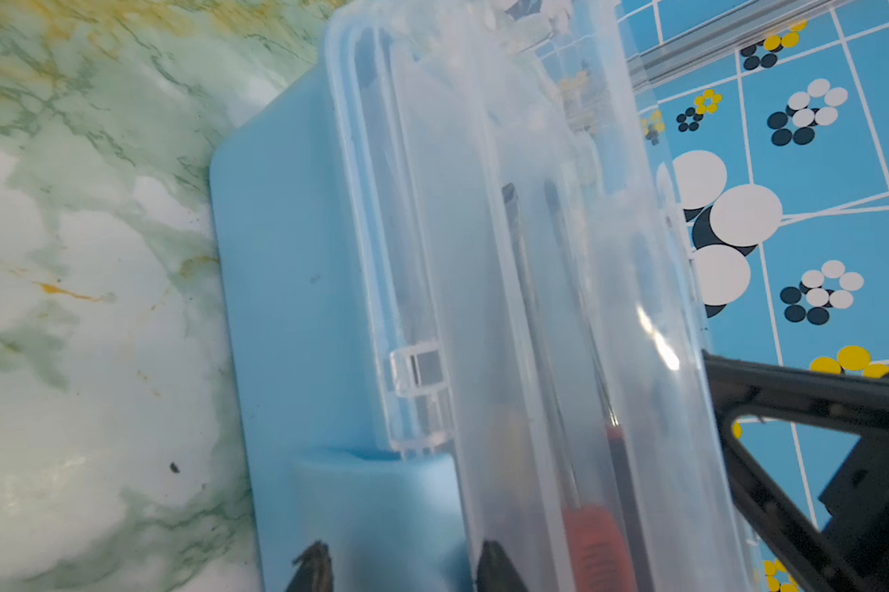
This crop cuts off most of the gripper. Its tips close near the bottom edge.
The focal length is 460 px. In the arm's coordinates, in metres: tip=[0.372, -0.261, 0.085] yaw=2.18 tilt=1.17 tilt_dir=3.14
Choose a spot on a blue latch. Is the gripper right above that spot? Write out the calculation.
Blue latch: at (385, 504)
Spot straight below the gripper: (399, 568)
Offset right in the image ≈ -0.006 m
Offset up in the image ≈ 0.011 m
Image right, in the arm's axes = (cos(yaw), sin(yaw)) = (cos(2.18), sin(2.18)) = (-0.572, 0.820)
Image up, in the arm's axes = (-sin(yaw), cos(yaw)) = (-0.820, -0.572)
Move = offset right × image right + offset up × image up = -0.006 × (-0.572, 0.820) + 0.011 × (-0.820, -0.572) = (-0.006, -0.011) m
New position = tip + move = (0.372, -0.261) + (-0.006, -0.011) = (0.366, -0.272) m
Distance to move = √((-0.006)² + (-0.011)²) = 0.013 m
Lined up (within 0.02 m)? 0.013 < 0.02, so yes
